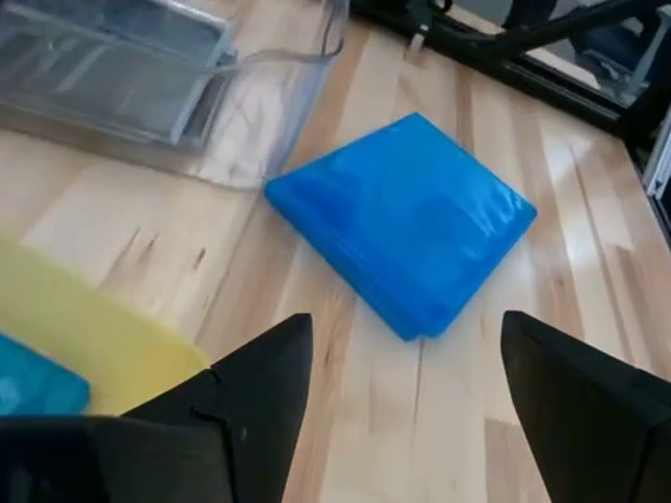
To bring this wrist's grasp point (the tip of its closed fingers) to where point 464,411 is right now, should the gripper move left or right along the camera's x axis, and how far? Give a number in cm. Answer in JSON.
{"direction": "right", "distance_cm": 5.5}

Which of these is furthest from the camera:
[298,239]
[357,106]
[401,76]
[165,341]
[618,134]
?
[618,134]

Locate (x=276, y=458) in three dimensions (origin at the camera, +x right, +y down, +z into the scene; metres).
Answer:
(-0.010, 0.036, 0.080)

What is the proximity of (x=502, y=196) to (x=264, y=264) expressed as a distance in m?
0.198

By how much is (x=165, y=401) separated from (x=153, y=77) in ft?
0.949

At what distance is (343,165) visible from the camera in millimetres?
311

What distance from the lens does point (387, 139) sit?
1.145 feet

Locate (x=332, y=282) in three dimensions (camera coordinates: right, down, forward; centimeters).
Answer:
(-0.2, 1.9, 27.8)

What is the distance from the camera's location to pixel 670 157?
19.98 inches

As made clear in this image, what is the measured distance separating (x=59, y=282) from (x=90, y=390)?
0.056 meters

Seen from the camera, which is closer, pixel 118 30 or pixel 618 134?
pixel 118 30

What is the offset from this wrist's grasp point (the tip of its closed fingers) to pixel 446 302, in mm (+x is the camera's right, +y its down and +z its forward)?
(48, 10, 159)

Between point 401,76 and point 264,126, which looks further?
point 401,76

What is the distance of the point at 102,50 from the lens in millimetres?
307

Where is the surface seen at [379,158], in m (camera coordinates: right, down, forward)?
(0.033, -0.068, 0.331)

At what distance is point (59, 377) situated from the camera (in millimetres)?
193

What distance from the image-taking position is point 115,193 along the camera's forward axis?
0.269 meters

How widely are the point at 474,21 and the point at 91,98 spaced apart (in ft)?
1.840

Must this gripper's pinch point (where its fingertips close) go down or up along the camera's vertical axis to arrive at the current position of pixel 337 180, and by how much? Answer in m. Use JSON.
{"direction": "up", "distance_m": 0.067}

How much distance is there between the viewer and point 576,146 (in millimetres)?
516

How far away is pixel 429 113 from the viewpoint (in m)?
0.445

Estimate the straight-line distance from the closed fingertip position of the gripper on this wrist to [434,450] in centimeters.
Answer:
15.2

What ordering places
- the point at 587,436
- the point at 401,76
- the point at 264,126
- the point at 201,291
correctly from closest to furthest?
the point at 587,436
the point at 201,291
the point at 264,126
the point at 401,76

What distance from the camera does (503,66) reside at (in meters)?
0.542

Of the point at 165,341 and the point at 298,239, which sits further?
the point at 298,239

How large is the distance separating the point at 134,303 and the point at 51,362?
1.81 inches

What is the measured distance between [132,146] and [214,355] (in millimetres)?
142
